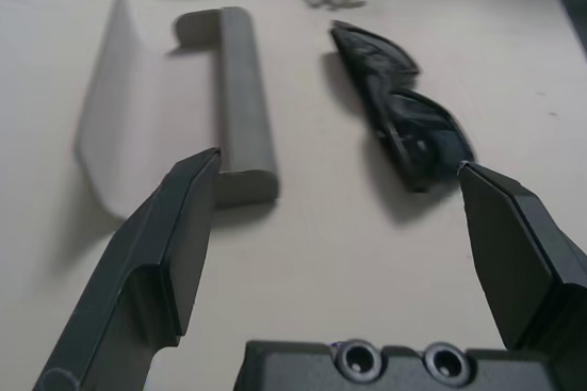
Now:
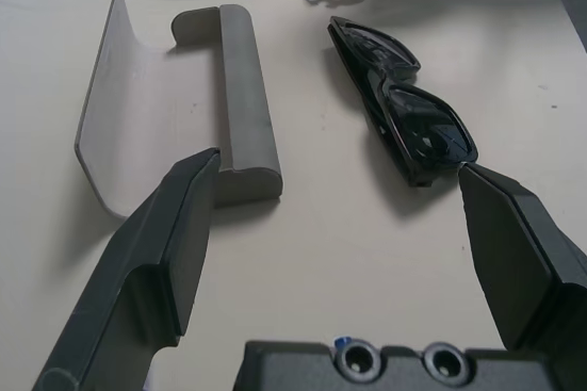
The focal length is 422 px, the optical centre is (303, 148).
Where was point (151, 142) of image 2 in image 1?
[151, 143]
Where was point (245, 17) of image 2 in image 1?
[246, 20]
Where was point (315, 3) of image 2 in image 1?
[317, 7]
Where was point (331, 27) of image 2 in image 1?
[332, 31]
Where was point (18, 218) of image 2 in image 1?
[17, 217]
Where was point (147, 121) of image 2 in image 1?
[147, 122]
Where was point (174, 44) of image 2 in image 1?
[176, 45]
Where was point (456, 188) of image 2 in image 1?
[455, 192]
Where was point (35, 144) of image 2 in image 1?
[35, 143]
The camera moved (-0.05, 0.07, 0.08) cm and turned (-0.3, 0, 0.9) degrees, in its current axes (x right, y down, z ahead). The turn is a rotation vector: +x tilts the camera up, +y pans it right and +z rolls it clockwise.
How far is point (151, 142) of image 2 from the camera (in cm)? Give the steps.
In image 1: (151, 143)
Lens distortion: small
Without the rotation = (151, 143) rotated by (0.3, 0, -0.9) degrees = (151, 143)
Parallax in y = 143 - 142 = 1 px, too small to triangulate
Depth ≈ 24.9 cm
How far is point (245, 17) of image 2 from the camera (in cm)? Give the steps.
In image 1: (246, 20)
Lens distortion: small
Without the rotation = (246, 20) rotated by (0.3, 0, -0.9) degrees = (244, 18)
Parallax in x = 244 - 245 = -1 px, too small to triangulate
Depth ≈ 29.6 cm
